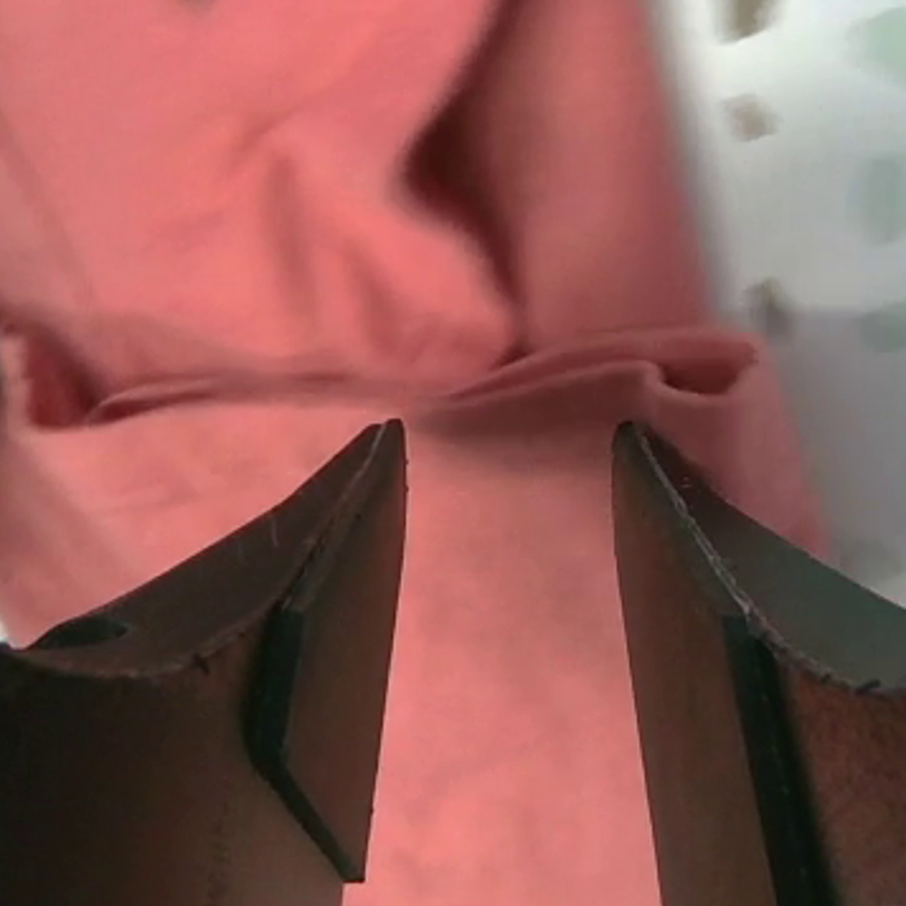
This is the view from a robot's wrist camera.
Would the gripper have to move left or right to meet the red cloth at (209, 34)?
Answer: left
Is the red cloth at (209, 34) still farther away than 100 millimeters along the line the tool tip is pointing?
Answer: no
